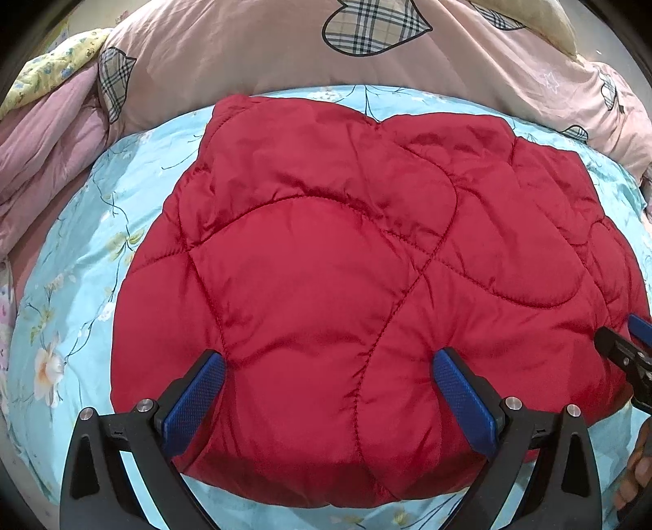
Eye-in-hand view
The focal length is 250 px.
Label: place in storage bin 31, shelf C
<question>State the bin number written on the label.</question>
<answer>Bin 31</answer>
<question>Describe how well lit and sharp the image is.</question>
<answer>The image is evenly lit and mostly sharp, with darkened corners around the edge of the view.</answer>
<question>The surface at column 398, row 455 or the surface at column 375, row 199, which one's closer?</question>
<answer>surface at column 398, row 455</answer>
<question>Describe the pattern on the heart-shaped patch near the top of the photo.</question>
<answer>It has a plaid pattern of dark and light crossing lines.</answer>
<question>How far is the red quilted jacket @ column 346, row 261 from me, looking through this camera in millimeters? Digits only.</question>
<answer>116</answer>
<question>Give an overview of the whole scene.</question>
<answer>A puffy red quilted item lies bunched up on a light blue floral sheet. Pink fabric with plaid patches surrounds it at the top and left, and black gripper jaws with blue pads reach in from the bottom and right. Part of a hand shows at the lower right edge.</answer>
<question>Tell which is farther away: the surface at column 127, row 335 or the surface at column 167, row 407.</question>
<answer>surface at column 127, row 335</answer>
